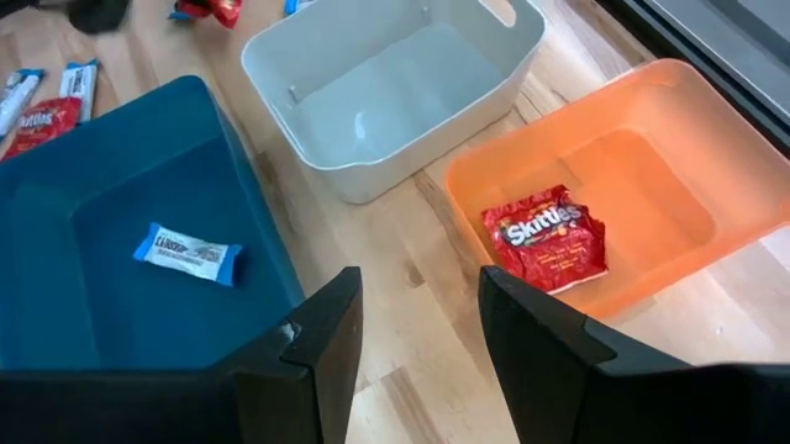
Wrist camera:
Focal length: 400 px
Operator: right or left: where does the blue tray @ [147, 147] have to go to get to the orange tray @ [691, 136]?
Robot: right
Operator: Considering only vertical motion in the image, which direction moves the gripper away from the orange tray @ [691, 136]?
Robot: down
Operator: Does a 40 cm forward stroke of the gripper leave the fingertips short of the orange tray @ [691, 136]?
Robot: no
